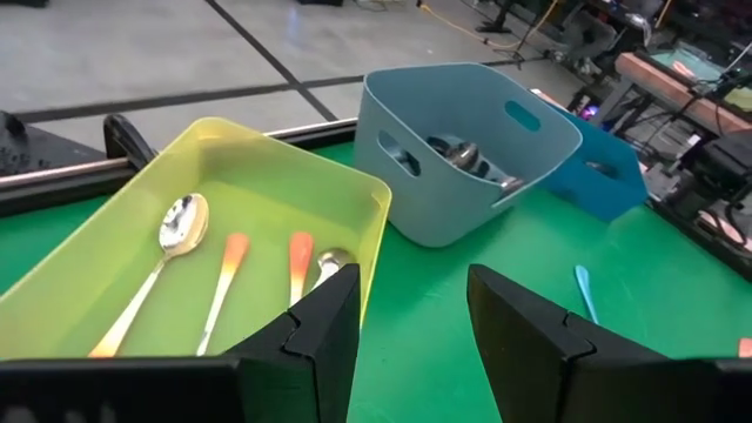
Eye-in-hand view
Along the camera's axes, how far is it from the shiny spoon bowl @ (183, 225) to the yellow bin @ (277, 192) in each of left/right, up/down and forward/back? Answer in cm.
Right 6.0 cm, up 3.1 cm and forward 6.6 cm.
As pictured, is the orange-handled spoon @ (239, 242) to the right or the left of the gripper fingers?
Left.
